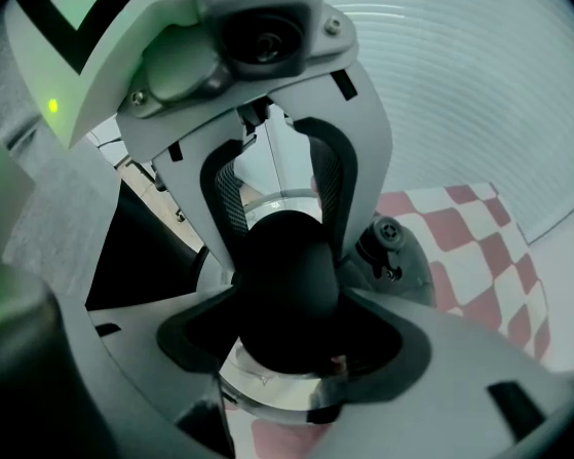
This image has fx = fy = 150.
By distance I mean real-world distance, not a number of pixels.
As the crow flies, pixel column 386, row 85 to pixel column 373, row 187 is 36.1 cm.
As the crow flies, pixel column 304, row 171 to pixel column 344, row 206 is 63.6 cm.
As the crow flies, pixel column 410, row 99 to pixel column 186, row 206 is 44.2 cm.
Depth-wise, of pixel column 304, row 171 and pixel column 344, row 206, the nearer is pixel column 344, row 206.
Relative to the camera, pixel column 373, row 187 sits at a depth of 8.7 cm.
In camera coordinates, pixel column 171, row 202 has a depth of 136.1 cm.
